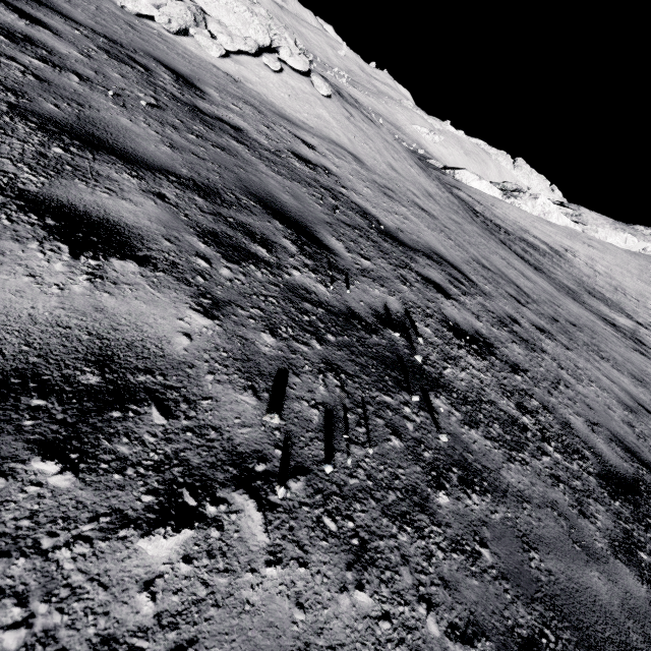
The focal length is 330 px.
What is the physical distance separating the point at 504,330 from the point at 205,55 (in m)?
9.03

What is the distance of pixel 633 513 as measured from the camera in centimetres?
307

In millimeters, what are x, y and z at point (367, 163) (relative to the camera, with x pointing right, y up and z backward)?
(1090, 4190, -8406)

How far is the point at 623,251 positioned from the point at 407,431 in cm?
4054

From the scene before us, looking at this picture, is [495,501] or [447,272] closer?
[495,501]

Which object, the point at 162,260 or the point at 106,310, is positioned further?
the point at 162,260

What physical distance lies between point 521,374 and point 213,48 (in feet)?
31.6

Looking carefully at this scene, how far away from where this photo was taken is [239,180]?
3393 mm

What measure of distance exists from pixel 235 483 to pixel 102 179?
6.87 feet

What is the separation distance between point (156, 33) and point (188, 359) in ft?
29.8

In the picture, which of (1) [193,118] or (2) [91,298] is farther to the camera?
(1) [193,118]

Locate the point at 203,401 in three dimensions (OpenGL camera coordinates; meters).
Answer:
(-0.48, -0.30, -1.29)

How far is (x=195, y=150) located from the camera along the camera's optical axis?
132 inches

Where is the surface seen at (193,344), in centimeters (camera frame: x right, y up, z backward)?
(-60, -9, -147)

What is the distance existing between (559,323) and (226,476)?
10.2 m

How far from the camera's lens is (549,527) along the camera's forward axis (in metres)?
2.04

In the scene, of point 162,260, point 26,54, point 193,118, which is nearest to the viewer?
point 162,260

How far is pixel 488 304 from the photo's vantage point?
18.7 feet

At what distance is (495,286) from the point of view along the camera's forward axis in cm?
733

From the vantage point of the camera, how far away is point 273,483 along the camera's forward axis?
3.89 ft

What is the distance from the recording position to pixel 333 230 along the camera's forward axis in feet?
12.7

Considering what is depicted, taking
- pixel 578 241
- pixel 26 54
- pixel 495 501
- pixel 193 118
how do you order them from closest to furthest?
1. pixel 495 501
2. pixel 26 54
3. pixel 193 118
4. pixel 578 241

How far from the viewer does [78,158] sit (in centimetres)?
213
